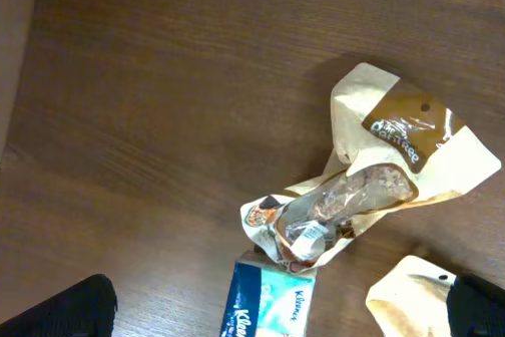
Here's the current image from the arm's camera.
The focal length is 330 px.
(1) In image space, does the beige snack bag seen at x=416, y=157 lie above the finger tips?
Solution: yes
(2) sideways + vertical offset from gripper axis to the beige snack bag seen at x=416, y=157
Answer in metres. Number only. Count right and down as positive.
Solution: [0.112, 0.040]
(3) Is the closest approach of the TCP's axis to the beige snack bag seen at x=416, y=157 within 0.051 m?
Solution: no
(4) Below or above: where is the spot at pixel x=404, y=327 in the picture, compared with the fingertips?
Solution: below
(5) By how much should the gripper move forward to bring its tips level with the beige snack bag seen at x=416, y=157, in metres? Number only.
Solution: 0.198
